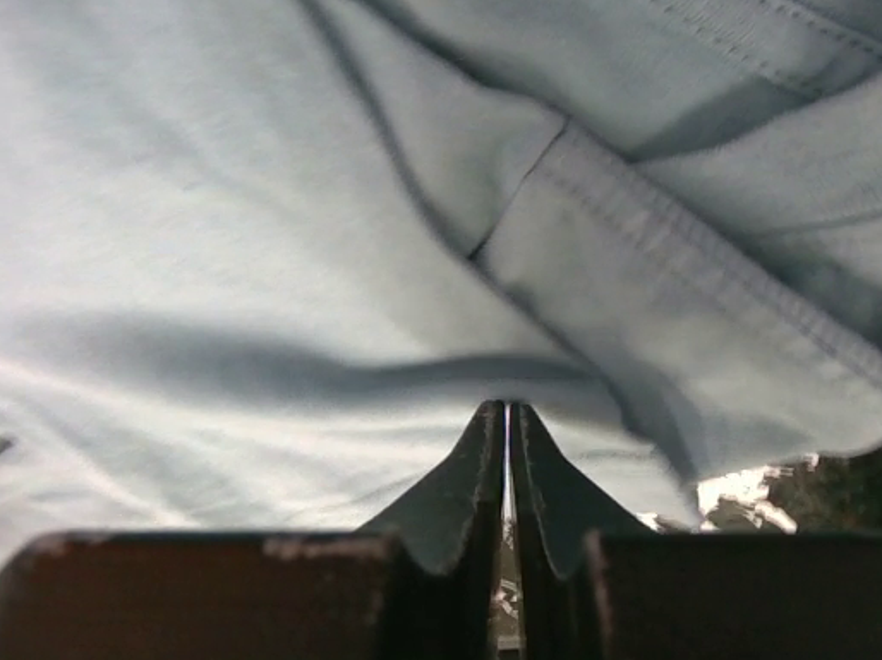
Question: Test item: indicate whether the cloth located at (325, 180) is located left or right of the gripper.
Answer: My answer: left.

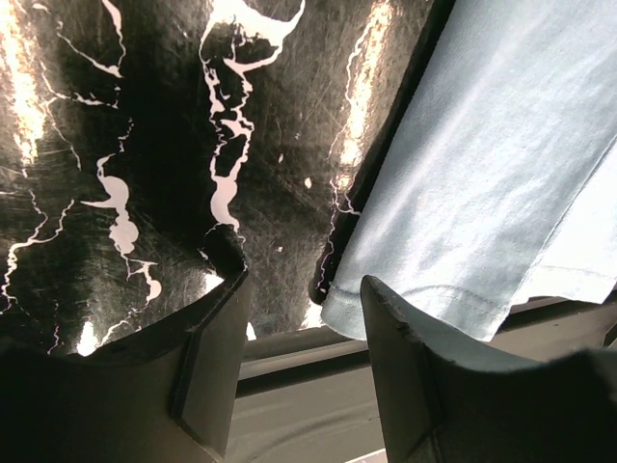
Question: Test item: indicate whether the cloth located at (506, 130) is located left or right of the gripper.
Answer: My answer: right.

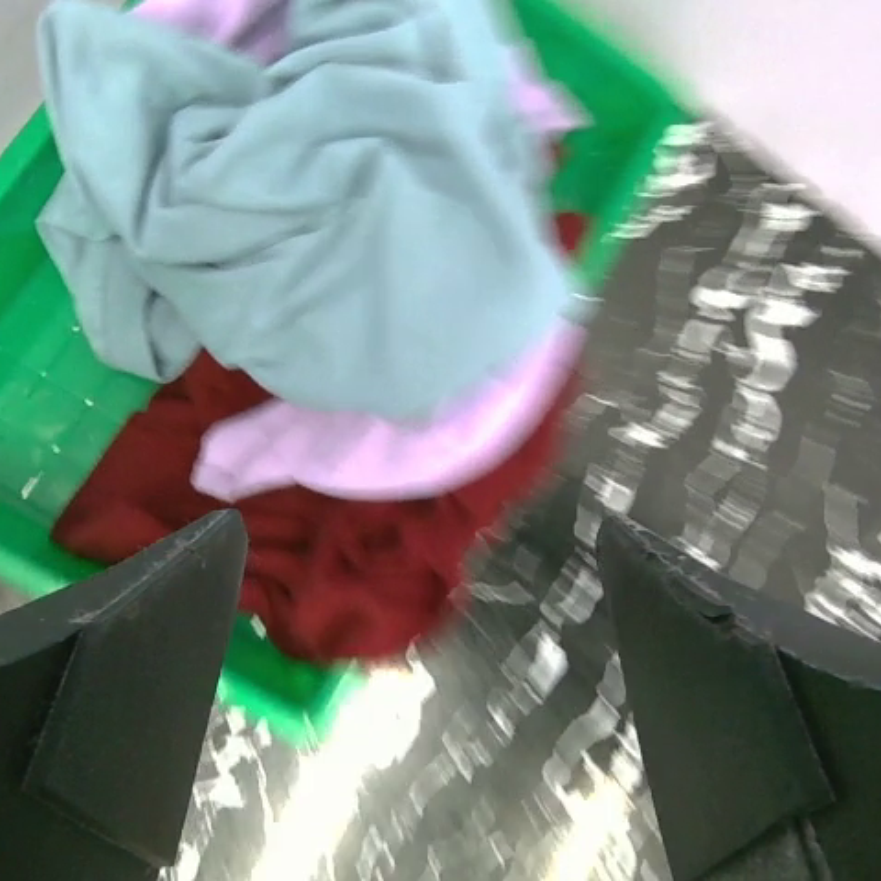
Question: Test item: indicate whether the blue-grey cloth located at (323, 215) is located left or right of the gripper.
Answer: My answer: left.

